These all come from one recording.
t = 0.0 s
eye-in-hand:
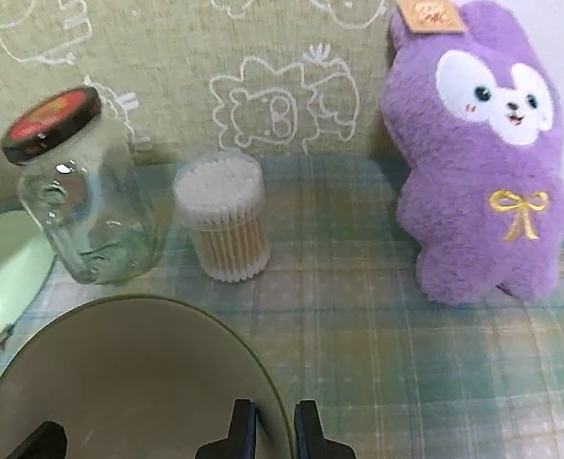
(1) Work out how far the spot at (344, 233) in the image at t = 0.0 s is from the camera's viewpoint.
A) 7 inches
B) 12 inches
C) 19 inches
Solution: B) 12 inches
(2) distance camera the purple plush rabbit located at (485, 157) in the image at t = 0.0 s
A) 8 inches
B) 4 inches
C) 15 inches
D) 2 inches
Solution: A) 8 inches
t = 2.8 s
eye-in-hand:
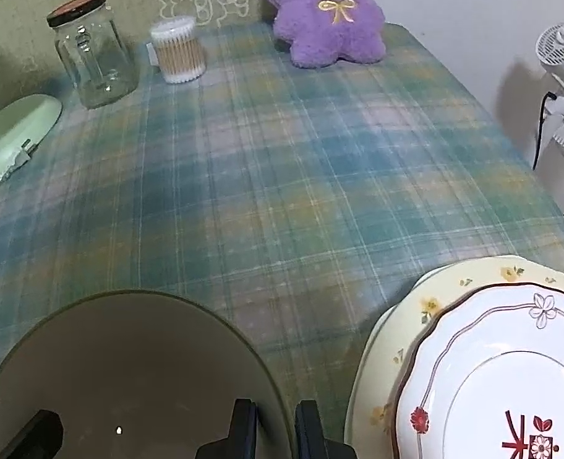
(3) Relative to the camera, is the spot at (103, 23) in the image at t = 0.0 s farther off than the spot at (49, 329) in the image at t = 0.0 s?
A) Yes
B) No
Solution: A) Yes
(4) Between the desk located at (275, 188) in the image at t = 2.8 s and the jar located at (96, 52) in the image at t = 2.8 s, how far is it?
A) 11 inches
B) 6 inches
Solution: A) 11 inches
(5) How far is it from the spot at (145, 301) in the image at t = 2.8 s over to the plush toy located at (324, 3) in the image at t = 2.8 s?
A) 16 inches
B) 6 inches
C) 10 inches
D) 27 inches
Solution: A) 16 inches
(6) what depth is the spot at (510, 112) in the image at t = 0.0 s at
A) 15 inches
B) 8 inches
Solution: B) 8 inches
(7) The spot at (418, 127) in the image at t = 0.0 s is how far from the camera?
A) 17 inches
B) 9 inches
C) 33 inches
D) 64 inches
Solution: B) 9 inches
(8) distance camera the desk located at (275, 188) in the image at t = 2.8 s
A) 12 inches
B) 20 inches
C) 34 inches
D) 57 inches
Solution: A) 12 inches
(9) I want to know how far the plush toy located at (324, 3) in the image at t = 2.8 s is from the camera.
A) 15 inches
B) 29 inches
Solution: A) 15 inches
